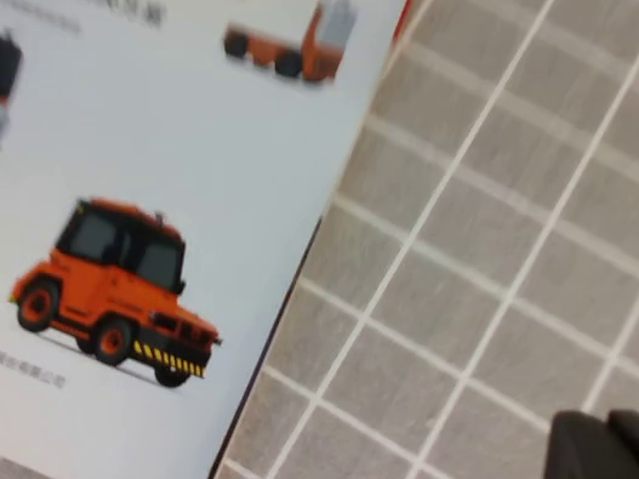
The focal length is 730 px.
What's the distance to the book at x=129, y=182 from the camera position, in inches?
12.5

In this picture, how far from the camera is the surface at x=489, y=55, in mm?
341

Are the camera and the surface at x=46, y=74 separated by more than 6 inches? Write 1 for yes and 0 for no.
1

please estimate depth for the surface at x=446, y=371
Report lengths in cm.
30.5

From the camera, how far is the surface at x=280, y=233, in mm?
313

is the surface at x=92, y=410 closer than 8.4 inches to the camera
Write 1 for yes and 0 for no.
0

